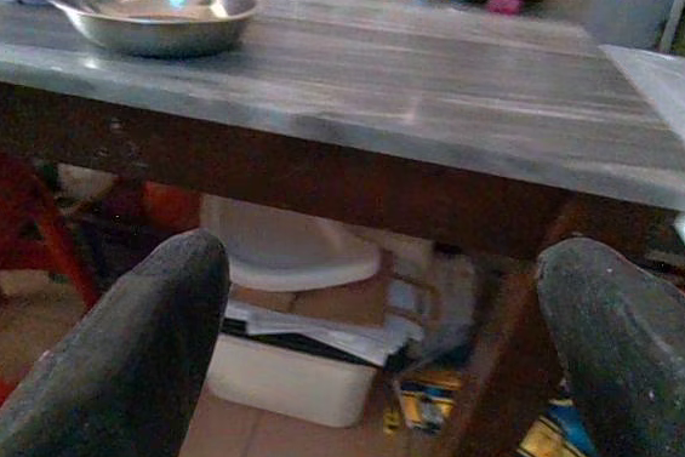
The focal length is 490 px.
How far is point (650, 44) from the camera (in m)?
0.756
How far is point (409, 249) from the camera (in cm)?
88.0
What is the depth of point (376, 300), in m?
0.794
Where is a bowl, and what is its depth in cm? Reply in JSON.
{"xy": [172, 4], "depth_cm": 38.8}
